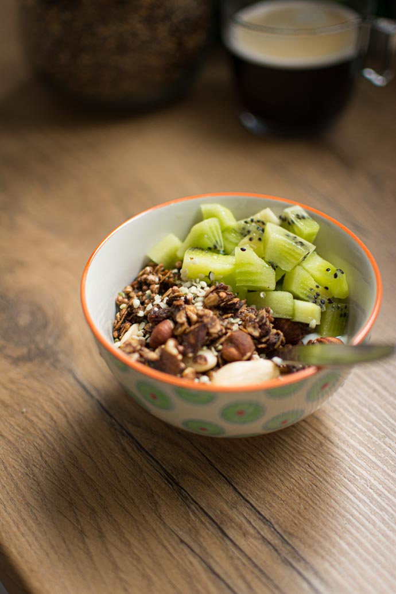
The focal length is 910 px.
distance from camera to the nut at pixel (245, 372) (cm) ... 39
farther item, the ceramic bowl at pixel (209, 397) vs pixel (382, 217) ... pixel (382, 217)
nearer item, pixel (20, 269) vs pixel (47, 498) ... pixel (47, 498)
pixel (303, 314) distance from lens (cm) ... 42
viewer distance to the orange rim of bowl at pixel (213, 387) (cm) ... 37
